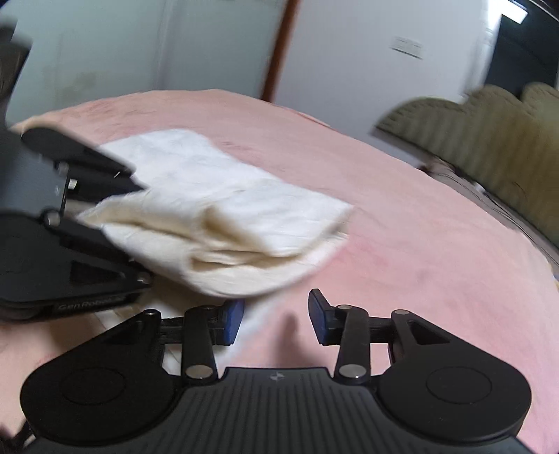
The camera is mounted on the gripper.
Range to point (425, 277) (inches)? About 10.7 inches
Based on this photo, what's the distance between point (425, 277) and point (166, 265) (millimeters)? About 279 millimeters
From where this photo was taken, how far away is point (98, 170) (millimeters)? About 156 millimeters
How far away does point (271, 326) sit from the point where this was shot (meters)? About 0.180 meters
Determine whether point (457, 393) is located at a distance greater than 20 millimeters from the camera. Yes
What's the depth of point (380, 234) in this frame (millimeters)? About 320 millimeters
